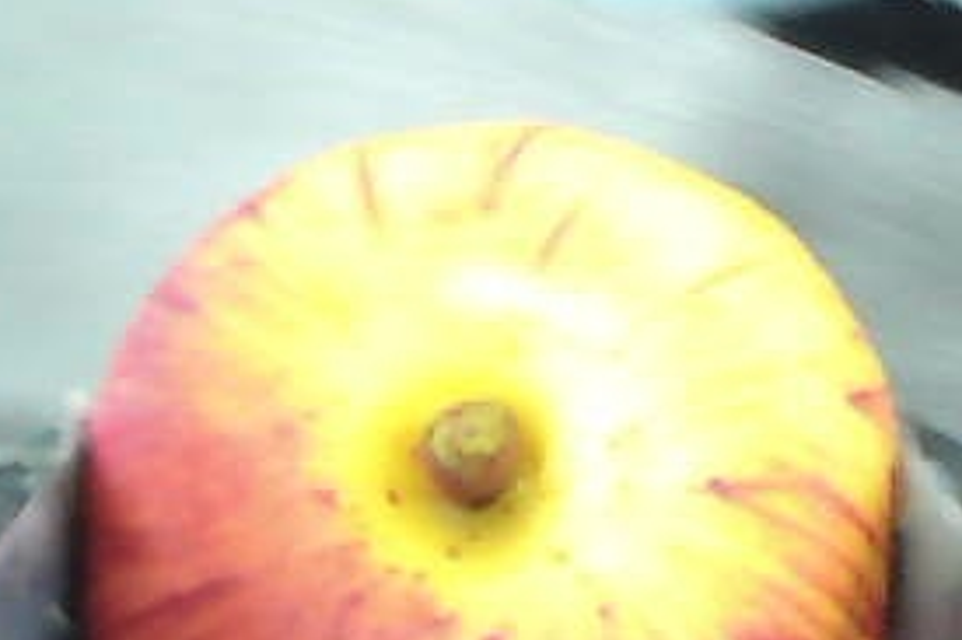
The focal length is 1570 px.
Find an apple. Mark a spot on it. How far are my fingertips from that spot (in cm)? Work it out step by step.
Where the fingertips would meet: pixel (488, 452), depth ≈ 13.4 cm
Apple: pixel (487, 477), depth ≈ 10.8 cm
Ahead = object depth − fingertip depth = 10.8 − 13.4 = -2.6 cm
Right of the fingertips ≈ 0.0 cm
Down from the fingertips ≈ -0.3 cm
Total distance = √(ahead² + right² + down²) = √((-2.6)² + 0.0² + (-0.3)²) = 2.6 cm
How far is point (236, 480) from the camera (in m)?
0.109
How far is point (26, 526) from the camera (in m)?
0.107
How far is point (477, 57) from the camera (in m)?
0.246
